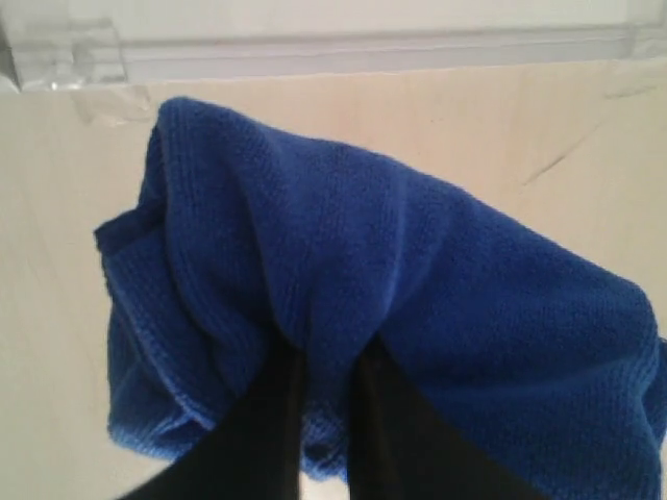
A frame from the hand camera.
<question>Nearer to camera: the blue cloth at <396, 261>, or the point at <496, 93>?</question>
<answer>The blue cloth at <396, 261></answer>
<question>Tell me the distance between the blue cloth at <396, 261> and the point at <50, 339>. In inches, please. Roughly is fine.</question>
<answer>9 in</answer>
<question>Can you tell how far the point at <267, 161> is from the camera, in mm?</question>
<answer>104 mm</answer>
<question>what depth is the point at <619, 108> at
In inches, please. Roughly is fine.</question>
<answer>11 in</answer>
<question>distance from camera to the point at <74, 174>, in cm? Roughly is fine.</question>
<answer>22 cm</answer>
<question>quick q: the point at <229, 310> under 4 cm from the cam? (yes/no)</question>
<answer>No</answer>
